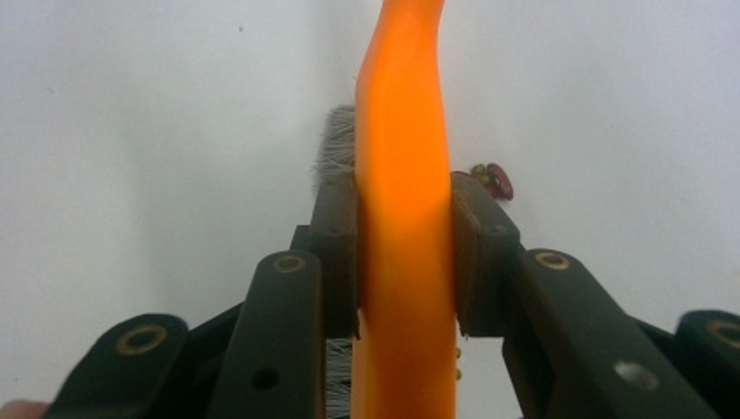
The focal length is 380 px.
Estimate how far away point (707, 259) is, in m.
0.155
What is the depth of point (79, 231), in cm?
15.2
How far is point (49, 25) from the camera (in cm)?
17.0
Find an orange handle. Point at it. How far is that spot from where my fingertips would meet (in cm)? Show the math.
Where the fingertips would meet: pixel (399, 231), depth ≈ 11.2 cm
Orange handle: pixel (404, 346), depth ≈ 8.4 cm
Forward = object depth - fingertip depth = 8.4 - 11.2 = -2.8 cm
Right of the fingertips ≈ -0.1 cm
Down from the fingertips ≈ 2.4 cm
Straight-line distance = √(forward² + right² + down²) = √((-2.8)² + (-0.1)² + 2.4²) = 3.7 cm
